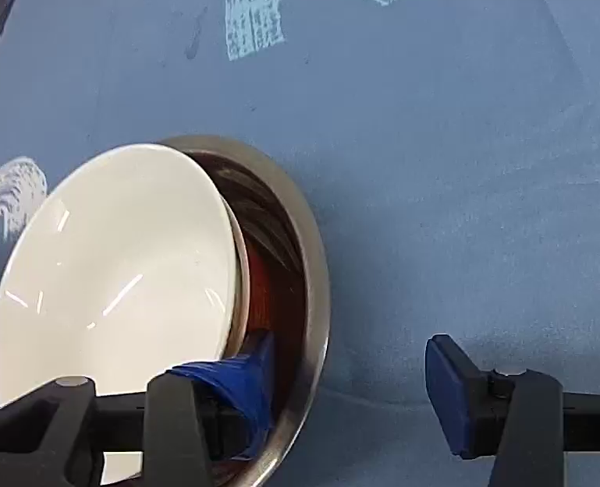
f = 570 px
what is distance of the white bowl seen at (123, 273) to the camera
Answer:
About 0.195 m.
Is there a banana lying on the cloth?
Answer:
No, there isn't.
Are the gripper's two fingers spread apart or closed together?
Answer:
The gripper's two fingers are spread apart.
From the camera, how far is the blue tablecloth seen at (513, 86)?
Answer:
About 0.214 m.
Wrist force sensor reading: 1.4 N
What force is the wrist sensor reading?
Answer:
1.4 N
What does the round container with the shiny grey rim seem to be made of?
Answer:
It seems to be made of metal, such as stainless steel.
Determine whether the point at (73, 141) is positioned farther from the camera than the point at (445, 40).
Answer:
Yes.
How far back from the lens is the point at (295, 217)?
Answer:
About 0.158 m.
